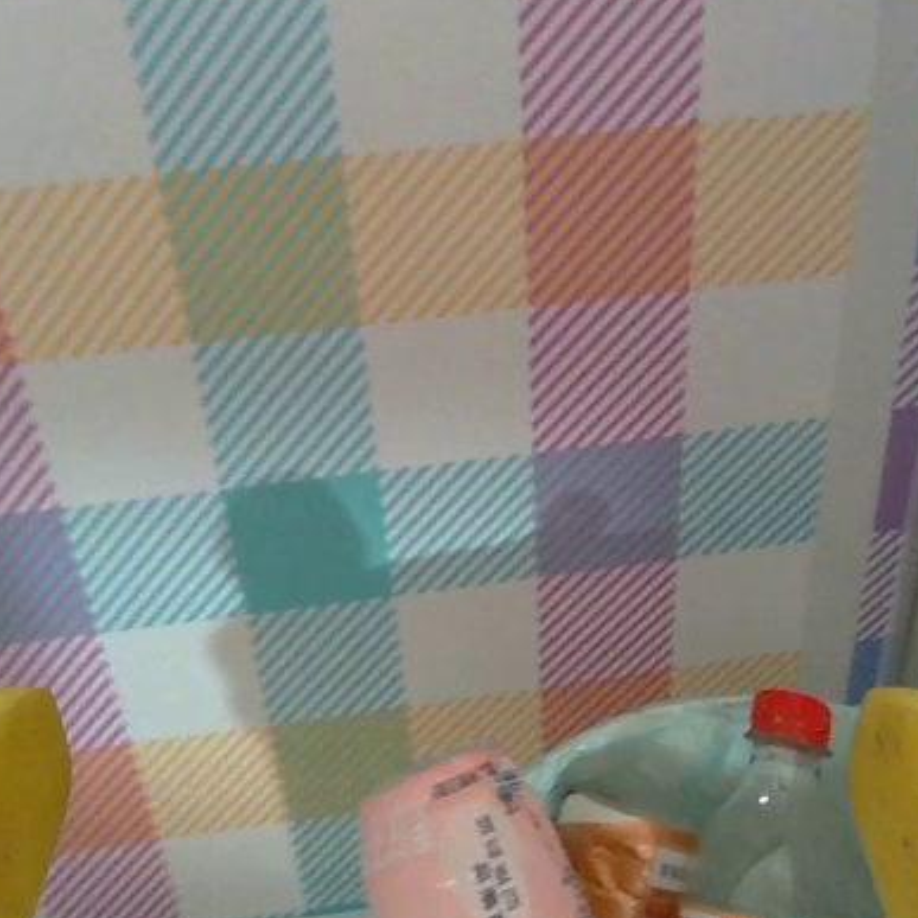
When the wrist drifts left in the image from above the pink bottle located at (468, 859), is it going toward or away from the red-capped bottle located at (781, 800)?
=> Away from.
Moving a pointer rightward across the image, is the red-capped bottle located at (781, 800) reached after the pink bottle located at (468, 859)?
=> Yes.
